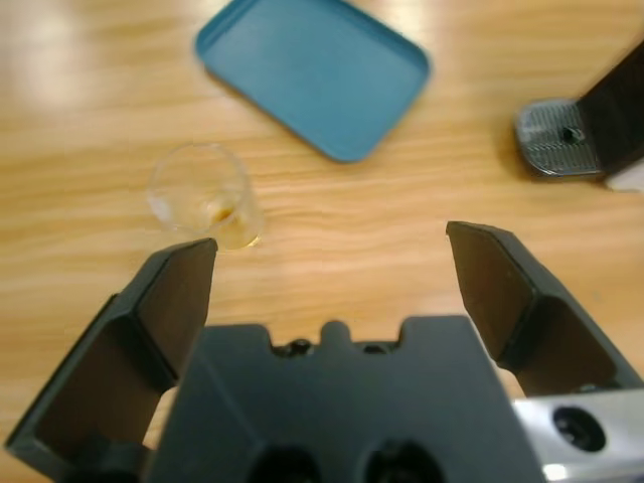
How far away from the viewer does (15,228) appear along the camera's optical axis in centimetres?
30.0

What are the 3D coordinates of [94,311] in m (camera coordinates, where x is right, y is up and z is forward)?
(-0.226, -0.049, 0.286)

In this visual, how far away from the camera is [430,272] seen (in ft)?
0.976

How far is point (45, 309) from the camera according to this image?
0.285 metres

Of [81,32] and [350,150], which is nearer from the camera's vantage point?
[350,150]

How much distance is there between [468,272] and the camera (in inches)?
4.15

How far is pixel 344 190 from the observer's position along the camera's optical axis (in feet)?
1.025

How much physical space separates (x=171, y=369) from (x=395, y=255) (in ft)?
0.803

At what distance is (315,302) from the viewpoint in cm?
29.0

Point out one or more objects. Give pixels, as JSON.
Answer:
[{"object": "clear glass", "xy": [204, 198]}]

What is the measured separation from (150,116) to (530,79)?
0.431m

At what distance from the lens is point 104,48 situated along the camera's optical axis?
13.45 inches

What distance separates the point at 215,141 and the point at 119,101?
4.81 inches

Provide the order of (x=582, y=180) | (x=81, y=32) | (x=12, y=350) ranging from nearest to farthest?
(x=12, y=350) → (x=582, y=180) → (x=81, y=32)

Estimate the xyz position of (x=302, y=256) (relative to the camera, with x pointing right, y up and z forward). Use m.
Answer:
(-0.026, 0.005, 0.299)

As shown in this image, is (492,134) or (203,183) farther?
(492,134)

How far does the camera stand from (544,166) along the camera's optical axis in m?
0.294

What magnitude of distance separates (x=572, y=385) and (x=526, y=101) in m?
0.380
